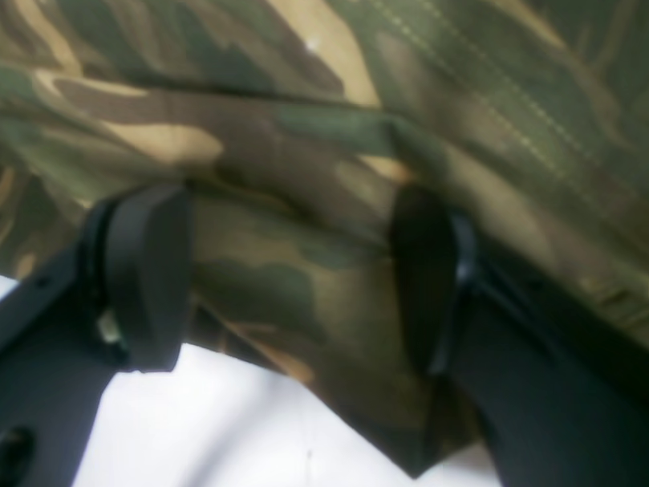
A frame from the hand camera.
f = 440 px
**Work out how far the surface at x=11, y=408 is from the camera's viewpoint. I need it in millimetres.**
Roughly 61 mm.

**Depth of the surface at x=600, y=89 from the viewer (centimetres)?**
Roughly 10.4 cm.

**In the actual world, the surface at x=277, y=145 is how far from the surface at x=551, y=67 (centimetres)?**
Roughly 6.5 cm.

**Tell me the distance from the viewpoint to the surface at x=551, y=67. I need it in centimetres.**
Roughly 10.4 cm.

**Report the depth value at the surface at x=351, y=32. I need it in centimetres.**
Roughly 10.4 cm.

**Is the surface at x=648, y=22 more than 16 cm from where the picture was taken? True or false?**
False.

